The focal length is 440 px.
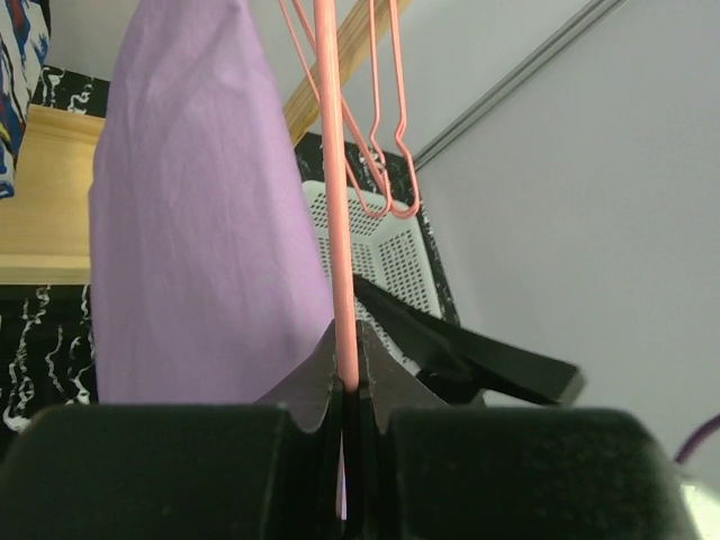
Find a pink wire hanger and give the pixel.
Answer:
[329, 169]

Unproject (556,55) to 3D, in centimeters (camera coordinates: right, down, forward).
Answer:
(38.4, -43.1, 85.7)

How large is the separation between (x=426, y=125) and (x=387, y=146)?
108 mm

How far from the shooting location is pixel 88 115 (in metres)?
0.667

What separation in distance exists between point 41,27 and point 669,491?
63.2 centimetres

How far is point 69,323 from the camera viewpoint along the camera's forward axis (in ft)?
1.778

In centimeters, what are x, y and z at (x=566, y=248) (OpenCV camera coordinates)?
(39.1, -5.0, 83.4)

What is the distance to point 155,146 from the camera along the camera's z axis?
19.8 cm

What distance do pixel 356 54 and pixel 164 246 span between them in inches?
13.51

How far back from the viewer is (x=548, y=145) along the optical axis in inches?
34.20

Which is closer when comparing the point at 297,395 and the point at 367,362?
the point at 297,395

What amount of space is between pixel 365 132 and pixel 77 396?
0.761m

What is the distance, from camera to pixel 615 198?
30.23 inches

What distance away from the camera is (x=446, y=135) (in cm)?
105.6

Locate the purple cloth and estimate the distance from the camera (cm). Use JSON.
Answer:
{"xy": [191, 225], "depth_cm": 18.2}

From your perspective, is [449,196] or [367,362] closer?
[367,362]

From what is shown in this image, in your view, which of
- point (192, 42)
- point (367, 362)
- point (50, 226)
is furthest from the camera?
point (50, 226)

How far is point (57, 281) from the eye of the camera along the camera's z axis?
545mm

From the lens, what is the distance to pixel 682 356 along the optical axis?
68.6cm
